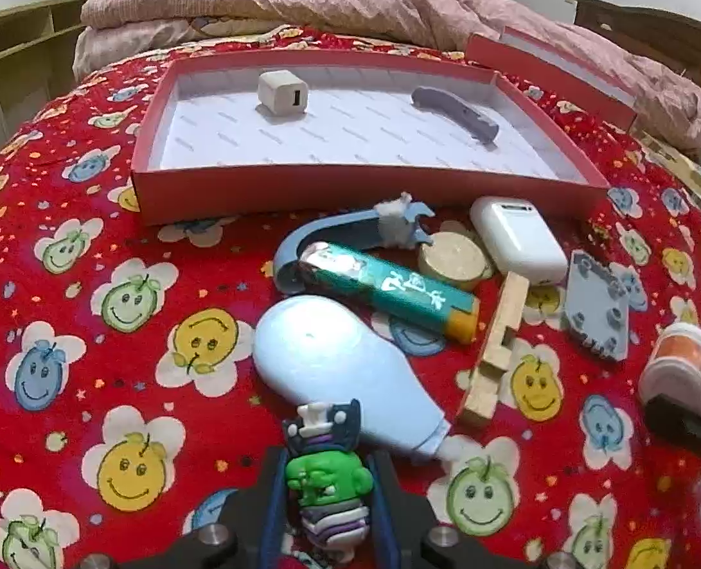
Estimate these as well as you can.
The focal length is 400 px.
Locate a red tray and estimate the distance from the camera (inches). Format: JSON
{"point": [340, 184], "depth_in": 7.1}
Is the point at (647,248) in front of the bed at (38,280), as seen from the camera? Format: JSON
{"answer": false}
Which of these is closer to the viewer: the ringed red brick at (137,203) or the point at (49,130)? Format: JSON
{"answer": null}
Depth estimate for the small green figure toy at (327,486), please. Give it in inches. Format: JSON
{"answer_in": 3.8}
